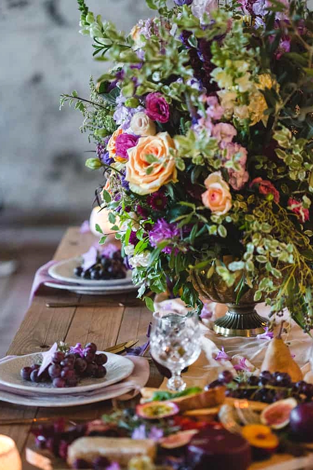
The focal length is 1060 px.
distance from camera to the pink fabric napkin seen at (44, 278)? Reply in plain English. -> I'd estimate 9.2 feet.
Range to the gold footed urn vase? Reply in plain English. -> About 7.6 feet from the camera.
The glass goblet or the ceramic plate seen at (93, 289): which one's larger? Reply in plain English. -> The ceramic plate wins.
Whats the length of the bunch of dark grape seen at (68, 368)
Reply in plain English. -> I make the bunch of dark grape seen at (68, 368) about 0.5 feet.
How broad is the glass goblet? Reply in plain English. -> Around 0.3 feet across.
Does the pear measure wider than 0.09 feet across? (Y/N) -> Y
